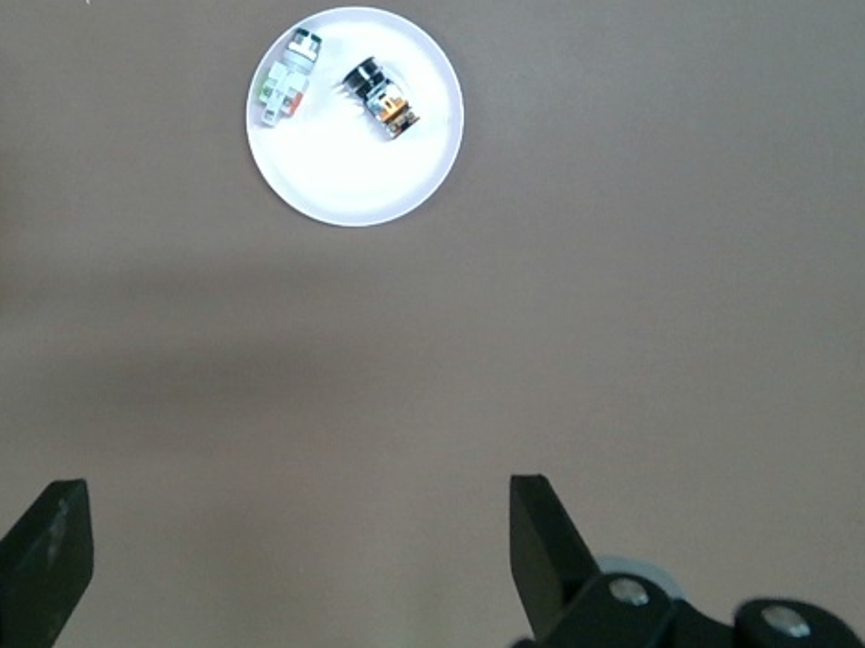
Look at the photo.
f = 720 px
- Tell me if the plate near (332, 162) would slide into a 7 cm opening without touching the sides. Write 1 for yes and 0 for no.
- 0
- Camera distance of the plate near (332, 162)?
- Roughly 0.623 m.
